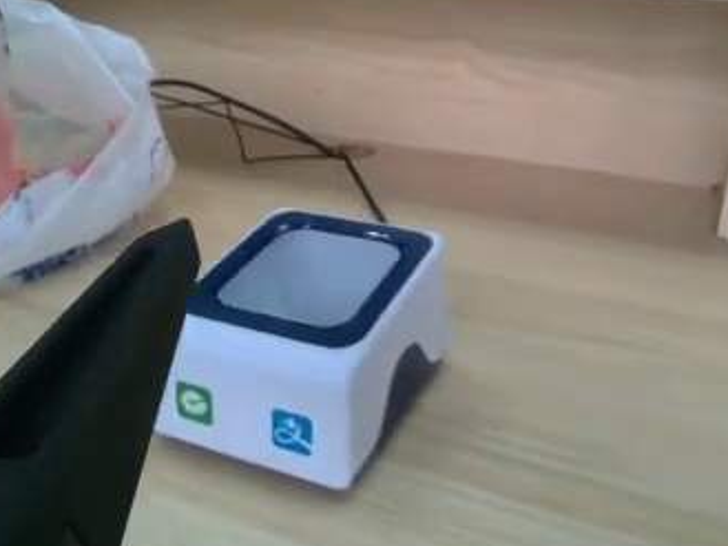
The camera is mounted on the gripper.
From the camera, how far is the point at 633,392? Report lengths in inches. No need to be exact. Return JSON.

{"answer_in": 14}

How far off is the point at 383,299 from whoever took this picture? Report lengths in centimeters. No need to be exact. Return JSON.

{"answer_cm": 31}

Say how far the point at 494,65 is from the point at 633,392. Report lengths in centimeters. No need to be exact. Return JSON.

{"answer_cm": 38}

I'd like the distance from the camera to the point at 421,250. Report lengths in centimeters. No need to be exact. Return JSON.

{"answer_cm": 34}

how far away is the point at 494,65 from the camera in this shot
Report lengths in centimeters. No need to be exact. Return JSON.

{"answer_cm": 64}

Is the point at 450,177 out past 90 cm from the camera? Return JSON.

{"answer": false}

